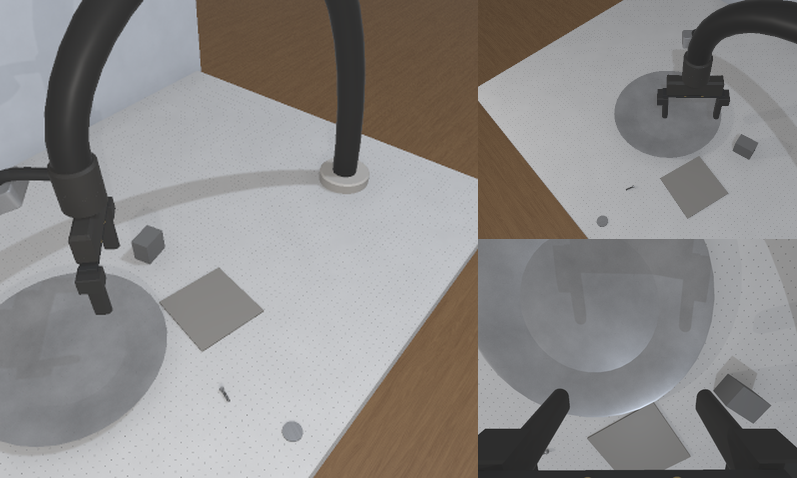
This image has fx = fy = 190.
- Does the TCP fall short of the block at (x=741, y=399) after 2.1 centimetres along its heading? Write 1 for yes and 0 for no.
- 1
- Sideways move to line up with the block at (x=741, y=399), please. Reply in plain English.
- In the left-right direction, the block at (x=741, y=399) is displaced from the claw by 12.0 centimetres to the right.
